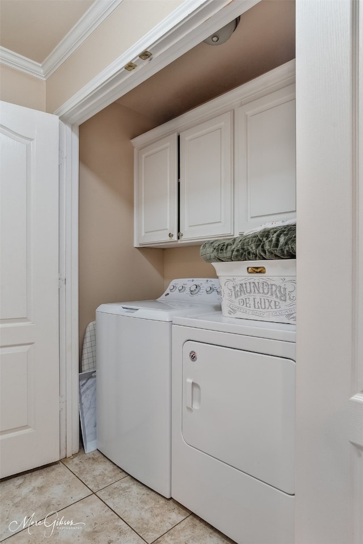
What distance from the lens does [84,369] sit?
7.18ft

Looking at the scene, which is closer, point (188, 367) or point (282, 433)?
point (282, 433)

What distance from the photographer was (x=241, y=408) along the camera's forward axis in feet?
4.12

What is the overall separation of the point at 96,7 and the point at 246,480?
2.26 metres

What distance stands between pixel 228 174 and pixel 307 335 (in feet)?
4.28

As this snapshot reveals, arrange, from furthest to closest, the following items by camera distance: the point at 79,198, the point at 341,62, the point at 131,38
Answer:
the point at 79,198, the point at 131,38, the point at 341,62

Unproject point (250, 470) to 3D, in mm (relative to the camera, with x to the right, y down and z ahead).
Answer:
(264, 761, 1226)

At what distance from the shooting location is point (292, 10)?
1.51 meters

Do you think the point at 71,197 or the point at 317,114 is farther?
the point at 71,197

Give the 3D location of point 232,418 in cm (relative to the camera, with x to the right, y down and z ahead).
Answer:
(20, 59, 129)

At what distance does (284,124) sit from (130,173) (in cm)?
129

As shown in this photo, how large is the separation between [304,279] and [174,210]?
1.50 meters

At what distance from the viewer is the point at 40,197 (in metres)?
1.87

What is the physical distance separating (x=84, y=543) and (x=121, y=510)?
9.1 inches

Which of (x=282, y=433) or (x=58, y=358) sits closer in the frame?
(x=282, y=433)

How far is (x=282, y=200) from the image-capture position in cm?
166

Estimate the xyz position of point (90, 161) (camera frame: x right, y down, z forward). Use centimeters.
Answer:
(-65, -79, 229)

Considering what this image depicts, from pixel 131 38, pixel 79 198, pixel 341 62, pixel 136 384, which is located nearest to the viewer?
pixel 341 62

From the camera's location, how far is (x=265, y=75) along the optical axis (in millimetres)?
1654

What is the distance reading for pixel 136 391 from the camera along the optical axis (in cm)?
173

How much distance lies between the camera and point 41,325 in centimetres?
188

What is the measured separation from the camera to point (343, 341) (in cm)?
75

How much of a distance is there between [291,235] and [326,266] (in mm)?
406
